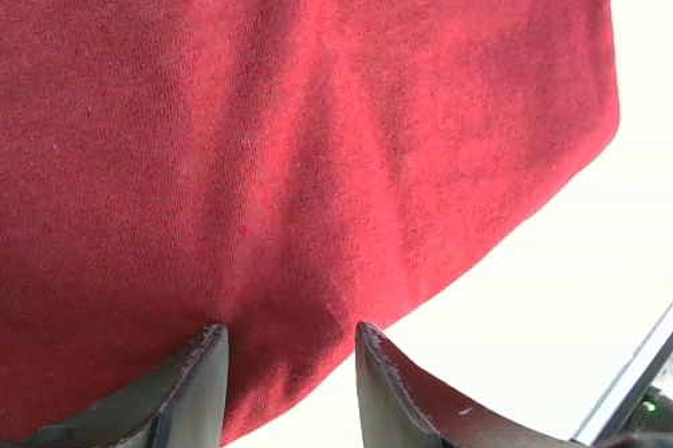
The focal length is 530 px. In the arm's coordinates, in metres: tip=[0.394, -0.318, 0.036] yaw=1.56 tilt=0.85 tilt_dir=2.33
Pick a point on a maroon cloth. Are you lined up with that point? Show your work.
Maroon cloth: pixel (119, 148)
Going straight down, the gripper lands at: (277, 330)
Gap right in the picture ≈ -0.040 m
Gap up in the picture ≈ 0.055 m
Picture right, in the arm's axes = (cos(yaw), sin(yaw)) = (cos(1.56), sin(1.56)) = (0.011, 1.000)
Picture up, in the arm's axes = (-sin(yaw), cos(yaw)) = (-1.000, 0.011)
Move = gap right × picture right + gap up × picture up = -0.040 × (0.011, 1.000) + 0.055 × (-1.000, 0.011) = (-0.055, -0.039) m
New position = tip + move = (0.394, -0.318) + (-0.055, -0.039) = (0.339, -0.357) m
Length of the move = √((-0.055)² + (-0.039)²) = 0.067 m
Lined up (within 0.02 m)? 0.067 ≥ 0.02, so no
